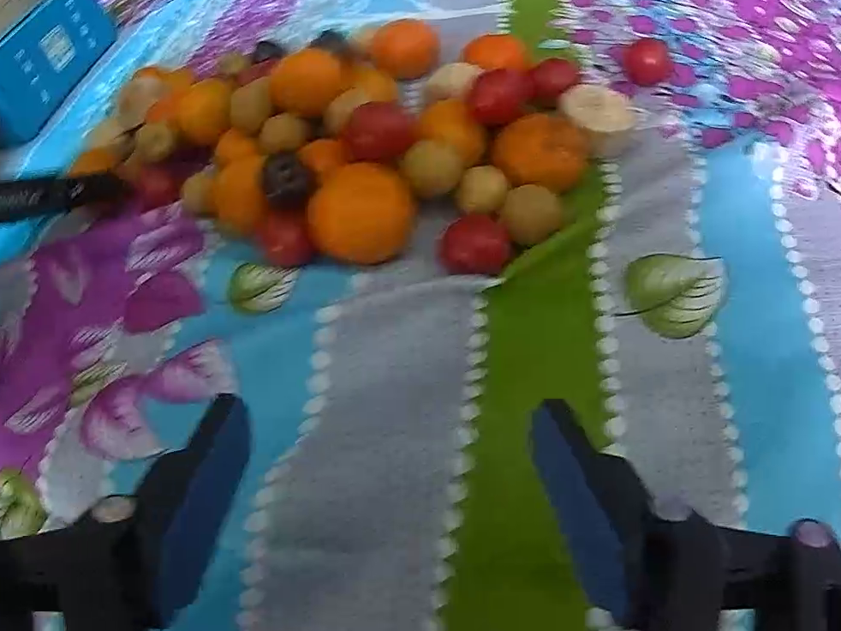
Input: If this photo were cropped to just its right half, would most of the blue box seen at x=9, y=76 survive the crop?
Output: no
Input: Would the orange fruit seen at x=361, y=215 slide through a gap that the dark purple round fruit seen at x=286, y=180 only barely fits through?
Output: no
